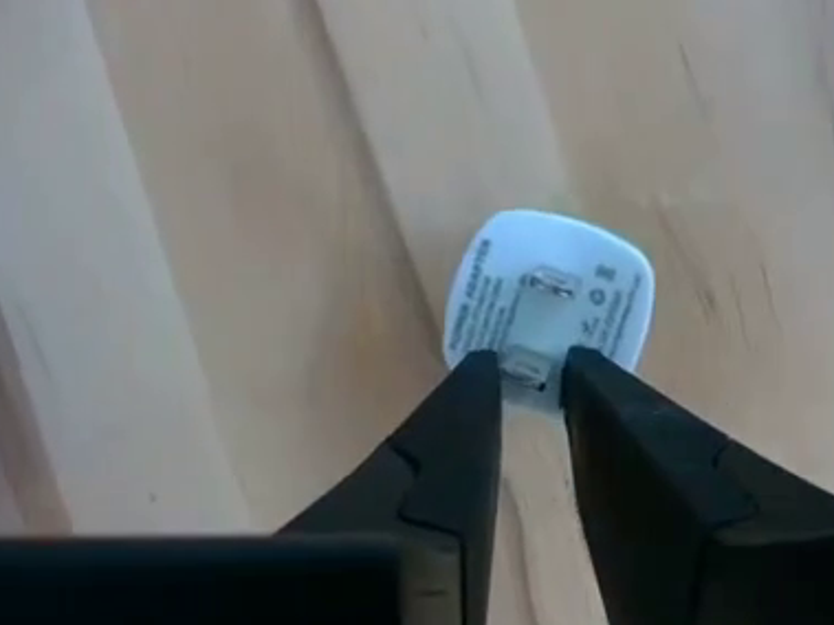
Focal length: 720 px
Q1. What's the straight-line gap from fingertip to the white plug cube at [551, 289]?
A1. 0.6 inches

